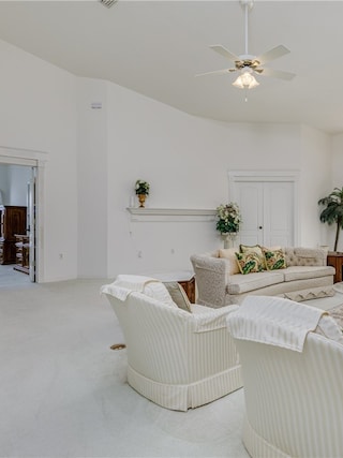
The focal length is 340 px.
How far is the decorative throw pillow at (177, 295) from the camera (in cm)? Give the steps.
Endpoints: (171, 281), (188, 312)
Actual span ≈ 26.2 cm
Span in the image = √((188 − 171)² + (312 − 281)²) = 35 px
Depth = focal length × actual span / span in the image = 340 × 26.2 / 35 = 254.5 cm
